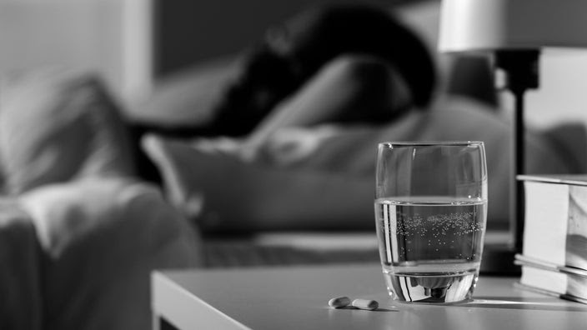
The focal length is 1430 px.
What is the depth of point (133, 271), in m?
1.460
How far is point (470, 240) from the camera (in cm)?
98.8
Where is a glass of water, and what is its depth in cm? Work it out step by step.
Position in the image: (430, 218)
Edges: (430, 142), (430, 302)
Span in the image = 302 - 142 = 160 px
Real span ≈ 11.0 cm
Distance = focal length × real span / span in the image = 1430 × 11.0 / 160 = 98.3 cm
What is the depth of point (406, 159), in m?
0.985
